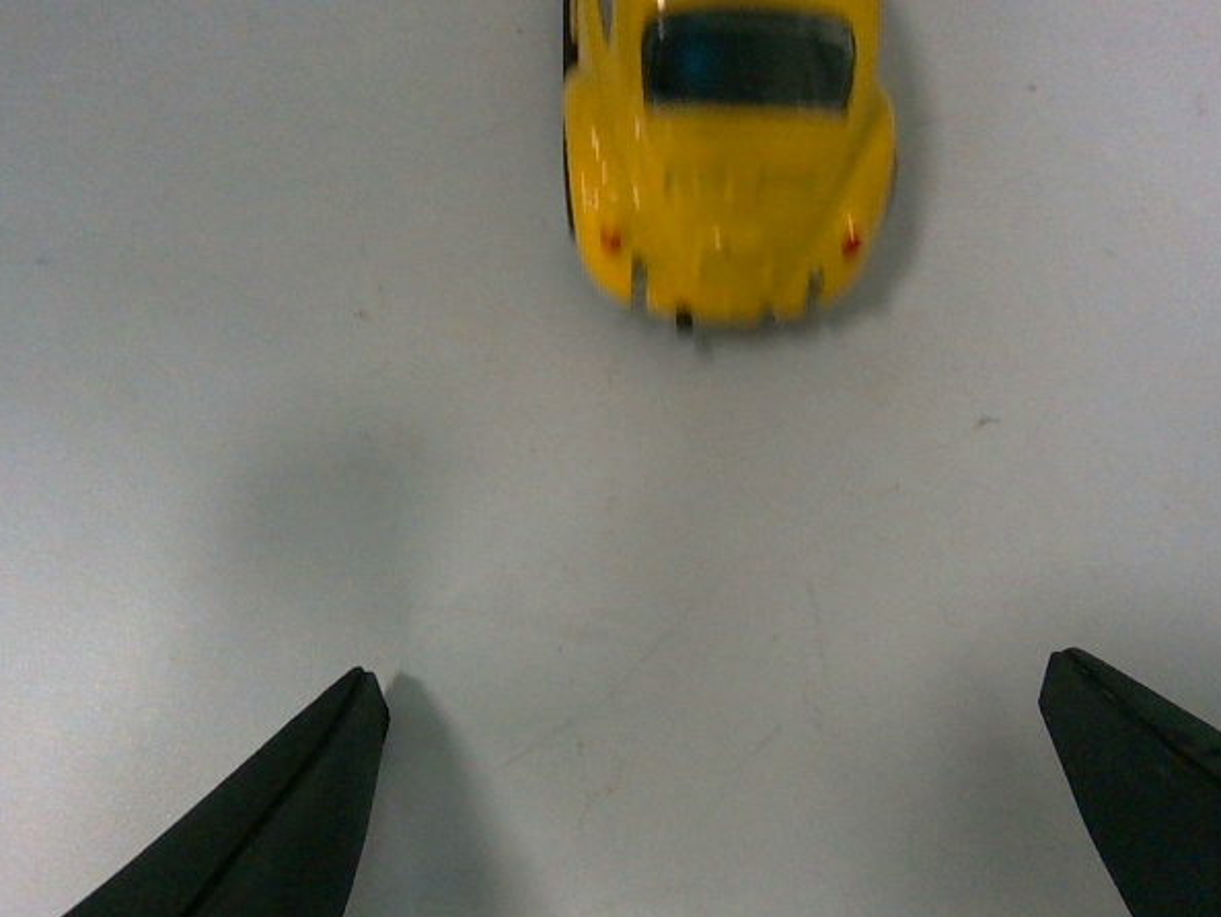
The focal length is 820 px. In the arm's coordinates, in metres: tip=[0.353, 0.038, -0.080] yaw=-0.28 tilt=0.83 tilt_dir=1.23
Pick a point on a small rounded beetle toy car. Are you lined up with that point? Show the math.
Small rounded beetle toy car: pixel (728, 124)
Spot straight below the gripper: (665, 691)
Offset right in the picture ≈ 0.006 m
Offset up in the picture ≈ 0.070 m
Picture right, in the arm's axes = (cos(yaw), sin(yaw)) = (cos(-0.28), sin(-0.28)) = (0.961, -0.276)
Picture up, in the arm's axes = (-sin(yaw), cos(yaw)) = (0.276, 0.961)
Move = offset right × picture right + offset up × picture up = 0.006 × (0.961, -0.276) + 0.070 × (0.276, 0.961) = (0.025, 0.066) m
Target = tip + move = (0.353, 0.038) + (0.025, 0.066) = (0.378, 0.104) m
Length of the move = √(0.025² + 0.066²) = 0.071 m
Lined up (within 0.02 m)? 0.071 ≥ 0.02, so no
